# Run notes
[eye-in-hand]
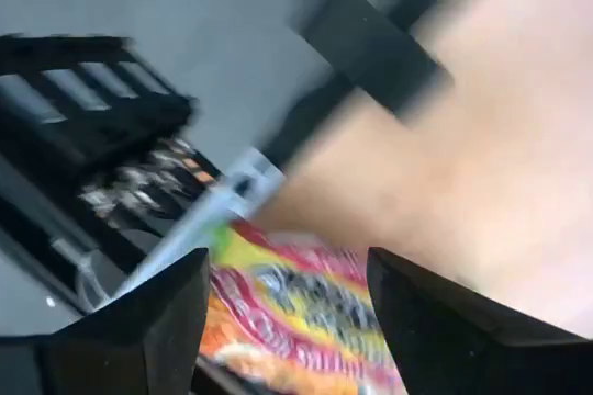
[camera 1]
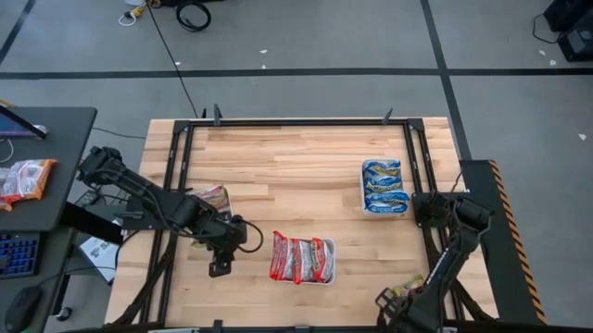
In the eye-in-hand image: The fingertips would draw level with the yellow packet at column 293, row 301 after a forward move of 28 millimetres.
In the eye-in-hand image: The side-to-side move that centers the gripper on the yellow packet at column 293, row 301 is 4 millimetres right.
